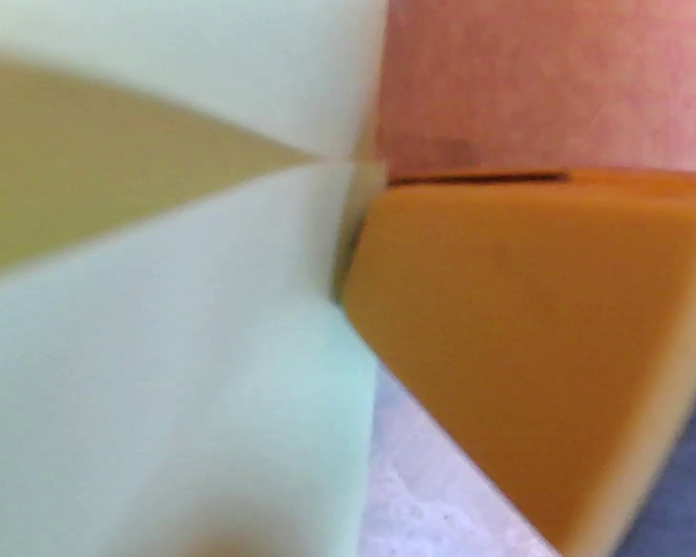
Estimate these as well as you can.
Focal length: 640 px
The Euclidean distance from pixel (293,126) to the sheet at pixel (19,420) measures thirty-eight millimetres.
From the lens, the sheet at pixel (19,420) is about forty-six millimetres away.
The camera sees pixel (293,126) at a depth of sixty-four millimetres.
